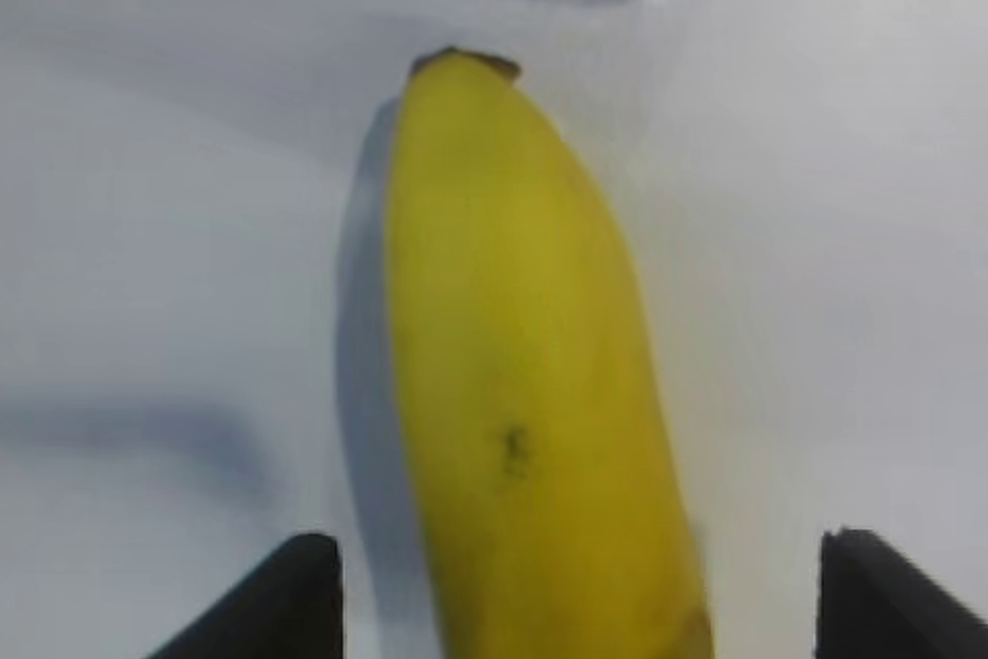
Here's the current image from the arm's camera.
Input: What's the planar correction from the current tool axis to the long ripe yellow banana, in millimetres?
Output: left: 5, up: 16
Input: Need depth of the long ripe yellow banana from the camera. Answer in millimetres.
Output: 113
